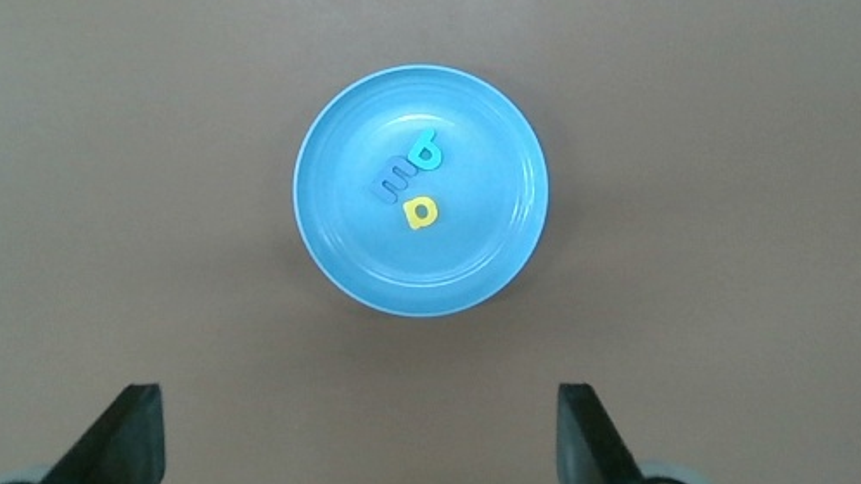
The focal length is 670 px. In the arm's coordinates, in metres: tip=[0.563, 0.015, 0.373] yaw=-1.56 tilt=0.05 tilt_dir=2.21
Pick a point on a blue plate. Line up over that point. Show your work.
Blue plate: pixel (420, 189)
Going straight down, the gripper lands at: (410, 169)
Error right in the image ~ 0.008 m
Error up in the image ~ -0.016 m
Image right, in the arm's axes = (cos(yaw), sin(yaw)) = (cos(-1.56), sin(-1.56)) = (0.011, -1.000)
Image up, in the arm's axes = (-sin(yaw), cos(yaw)) = (1.000, 0.011)
Move = error right * image right + error up * image up = 0.008 * (0.011, -1.000) + (-0.016) * (1.000, 0.011) = (-0.016, -0.008) m
Goal = tip + move = (0.563, 0.015) + (-0.016, -0.008) = (0.547, 0.007) m
Distance to move = sqrt((-0.016)**2 + (-0.008)**2) = 0.018 m
Lined up to begin with (within 0.02 m)? 0.018 < 0.02, so yes
